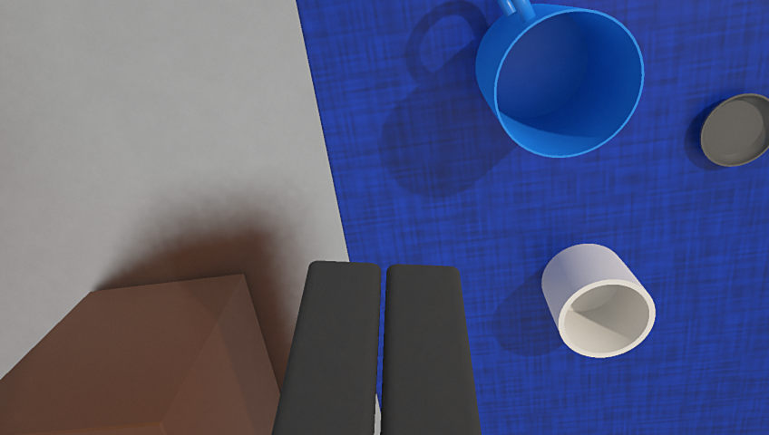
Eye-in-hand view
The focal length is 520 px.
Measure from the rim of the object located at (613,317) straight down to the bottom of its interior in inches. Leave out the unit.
2.6

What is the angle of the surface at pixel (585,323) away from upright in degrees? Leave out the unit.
1

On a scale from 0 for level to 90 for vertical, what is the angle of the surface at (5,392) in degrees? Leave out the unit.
90

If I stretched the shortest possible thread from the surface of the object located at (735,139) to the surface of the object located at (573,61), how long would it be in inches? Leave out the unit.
4.3

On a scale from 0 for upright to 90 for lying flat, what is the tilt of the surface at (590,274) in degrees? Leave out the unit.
0

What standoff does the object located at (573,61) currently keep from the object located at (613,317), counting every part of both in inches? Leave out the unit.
5.3

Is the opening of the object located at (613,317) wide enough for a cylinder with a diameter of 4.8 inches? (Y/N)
N

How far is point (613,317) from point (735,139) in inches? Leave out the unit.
7.7

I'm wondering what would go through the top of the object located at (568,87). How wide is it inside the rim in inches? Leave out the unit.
3.7

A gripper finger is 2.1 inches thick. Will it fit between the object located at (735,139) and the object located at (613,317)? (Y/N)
Y

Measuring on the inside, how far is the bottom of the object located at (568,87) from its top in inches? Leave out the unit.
4.2

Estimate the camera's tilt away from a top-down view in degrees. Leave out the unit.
24

